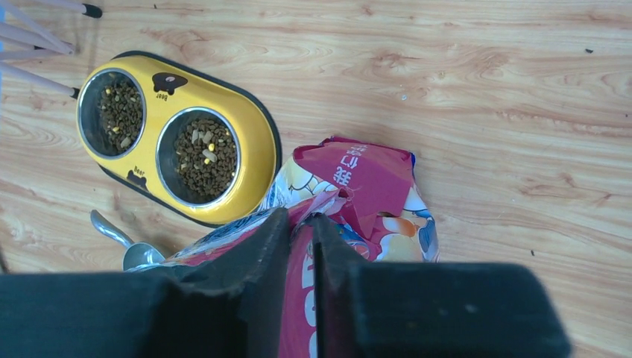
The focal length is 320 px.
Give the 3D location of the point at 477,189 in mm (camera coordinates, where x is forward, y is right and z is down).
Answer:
(380, 197, 14)

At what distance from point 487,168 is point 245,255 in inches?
14.38

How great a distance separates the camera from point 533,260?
365mm

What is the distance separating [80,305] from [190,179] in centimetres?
47.0

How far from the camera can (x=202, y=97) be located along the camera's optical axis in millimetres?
444

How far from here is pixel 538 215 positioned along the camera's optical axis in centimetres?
36.2

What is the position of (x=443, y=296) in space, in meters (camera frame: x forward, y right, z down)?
(0.032, 0.013, 0.012)

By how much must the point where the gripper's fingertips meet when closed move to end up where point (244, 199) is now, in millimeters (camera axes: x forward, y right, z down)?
(293, -89, 13)

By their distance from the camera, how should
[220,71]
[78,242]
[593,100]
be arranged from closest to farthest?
[593,100]
[220,71]
[78,242]

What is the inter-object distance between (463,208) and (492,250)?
0.193ft

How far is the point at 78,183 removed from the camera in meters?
0.58

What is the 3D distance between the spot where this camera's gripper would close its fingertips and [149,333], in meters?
0.12

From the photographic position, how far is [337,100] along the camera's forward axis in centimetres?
42.7

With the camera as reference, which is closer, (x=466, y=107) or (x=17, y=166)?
(x=466, y=107)

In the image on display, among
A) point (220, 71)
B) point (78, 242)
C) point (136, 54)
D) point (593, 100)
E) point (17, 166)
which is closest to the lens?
point (593, 100)

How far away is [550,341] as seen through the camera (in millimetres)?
29

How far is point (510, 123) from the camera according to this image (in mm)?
367

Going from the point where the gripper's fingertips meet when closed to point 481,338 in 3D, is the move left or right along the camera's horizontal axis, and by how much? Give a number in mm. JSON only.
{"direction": "right", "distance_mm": 22}

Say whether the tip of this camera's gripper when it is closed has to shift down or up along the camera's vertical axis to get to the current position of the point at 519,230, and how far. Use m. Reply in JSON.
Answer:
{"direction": "down", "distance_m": 0.043}

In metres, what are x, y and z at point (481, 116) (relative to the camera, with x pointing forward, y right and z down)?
(0.376, 0.200, -0.071)

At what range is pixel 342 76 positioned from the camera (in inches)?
16.68

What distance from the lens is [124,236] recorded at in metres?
0.51

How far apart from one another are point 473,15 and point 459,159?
0.17 m

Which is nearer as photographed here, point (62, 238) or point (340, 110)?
point (340, 110)

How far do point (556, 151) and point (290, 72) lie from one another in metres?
0.34

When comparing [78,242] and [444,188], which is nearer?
[444,188]

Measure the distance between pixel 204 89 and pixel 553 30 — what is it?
0.44 m
